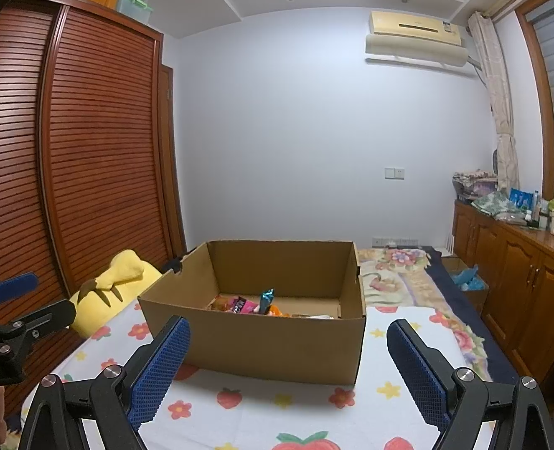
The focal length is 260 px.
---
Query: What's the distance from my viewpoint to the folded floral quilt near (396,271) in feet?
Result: 4.0
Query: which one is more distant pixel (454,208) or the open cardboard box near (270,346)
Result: pixel (454,208)
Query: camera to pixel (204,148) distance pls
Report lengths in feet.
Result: 7.5
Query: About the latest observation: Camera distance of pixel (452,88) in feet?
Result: 5.4
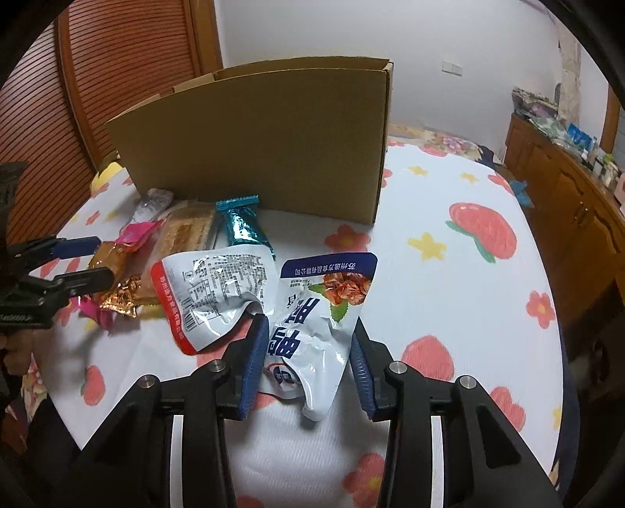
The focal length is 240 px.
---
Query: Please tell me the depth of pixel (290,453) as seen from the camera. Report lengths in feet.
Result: 0.3
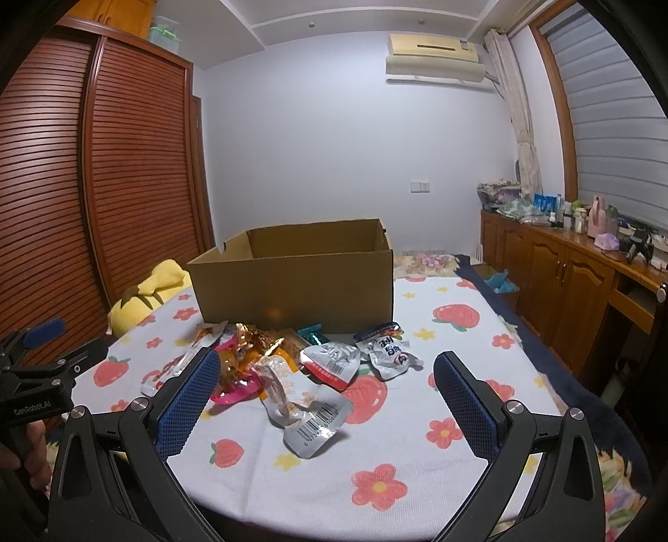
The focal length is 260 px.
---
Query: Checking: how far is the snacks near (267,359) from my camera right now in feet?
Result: 0.9
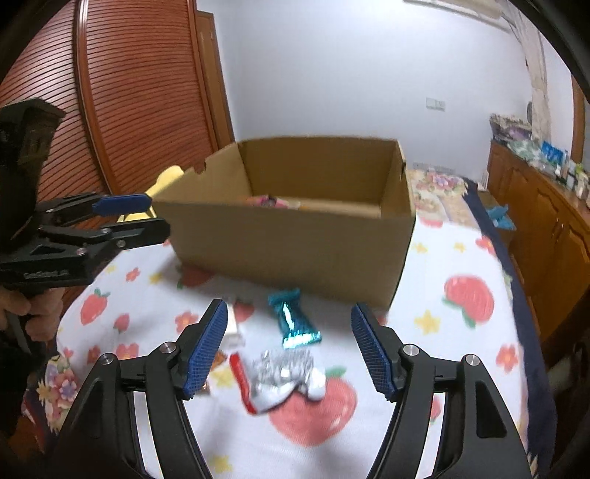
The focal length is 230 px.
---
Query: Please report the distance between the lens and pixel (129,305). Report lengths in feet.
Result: 0.9
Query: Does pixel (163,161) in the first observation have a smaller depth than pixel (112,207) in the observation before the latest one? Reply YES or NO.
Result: NO.
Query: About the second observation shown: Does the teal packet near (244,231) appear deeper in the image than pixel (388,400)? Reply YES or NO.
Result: YES.
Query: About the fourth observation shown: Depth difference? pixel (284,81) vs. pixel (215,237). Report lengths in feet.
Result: 4.8
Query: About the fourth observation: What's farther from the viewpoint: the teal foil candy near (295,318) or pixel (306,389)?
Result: teal foil candy near (295,318)
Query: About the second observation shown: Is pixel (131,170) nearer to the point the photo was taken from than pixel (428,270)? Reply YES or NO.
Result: NO.
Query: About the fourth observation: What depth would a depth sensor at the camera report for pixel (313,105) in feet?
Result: 5.9
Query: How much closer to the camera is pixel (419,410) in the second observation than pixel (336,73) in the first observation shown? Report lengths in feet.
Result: 6.0
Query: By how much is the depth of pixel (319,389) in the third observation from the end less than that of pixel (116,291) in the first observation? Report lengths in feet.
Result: 2.0
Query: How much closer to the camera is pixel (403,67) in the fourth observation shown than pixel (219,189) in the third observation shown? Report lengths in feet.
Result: 3.4
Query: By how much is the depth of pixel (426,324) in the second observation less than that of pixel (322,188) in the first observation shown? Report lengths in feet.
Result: 6.7
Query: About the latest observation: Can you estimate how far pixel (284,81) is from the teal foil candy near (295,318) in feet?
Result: 7.1
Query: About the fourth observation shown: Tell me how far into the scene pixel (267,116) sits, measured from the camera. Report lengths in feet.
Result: 6.6
